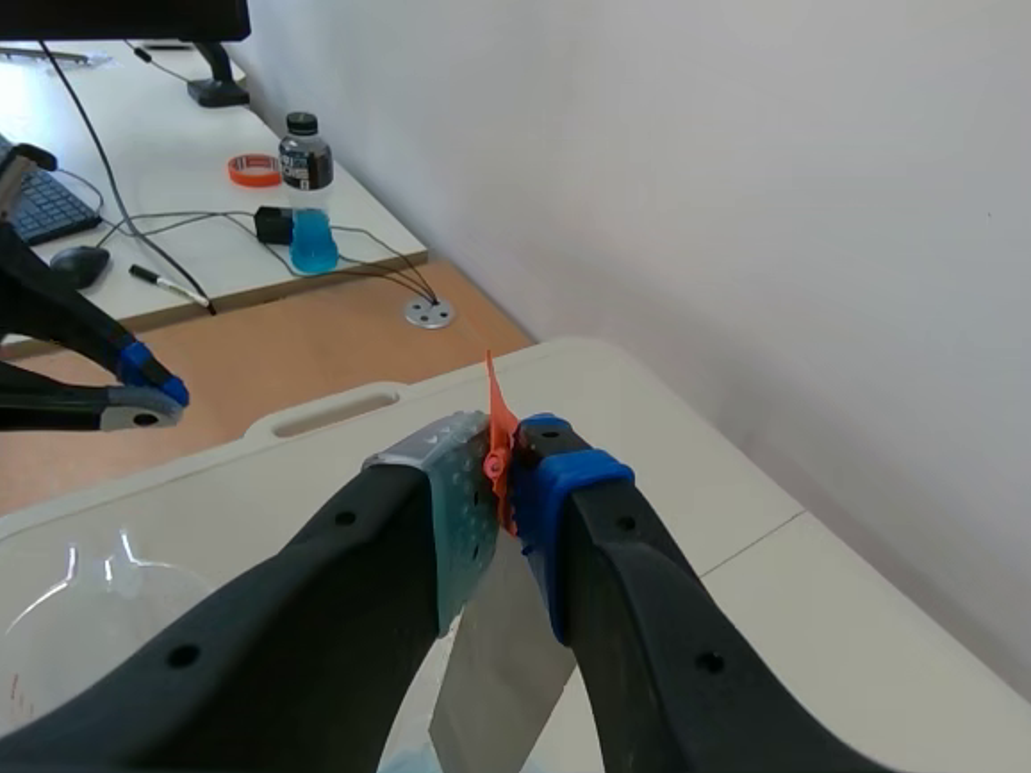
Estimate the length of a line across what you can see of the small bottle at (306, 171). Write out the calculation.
Real size ~ 22.5 cm
Opposite edges: (303, 112), (313, 273)
Apparent size = sqrt((313 - 303)**2 + (273 - 112)**2) = 161 px
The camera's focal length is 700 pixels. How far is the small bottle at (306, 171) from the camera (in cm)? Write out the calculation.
Distance from the camera = focal length * real size / apparent size = 700 * 22.5 / 161 = 97.8 cm
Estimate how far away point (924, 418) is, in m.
0.595
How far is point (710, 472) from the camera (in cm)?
56.9
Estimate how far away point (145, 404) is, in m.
0.275
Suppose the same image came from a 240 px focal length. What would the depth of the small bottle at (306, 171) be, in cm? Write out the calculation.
Distance from the camera = focal length * real size / apparent size = 240 * 22.5 / 161 = 33.5 cm
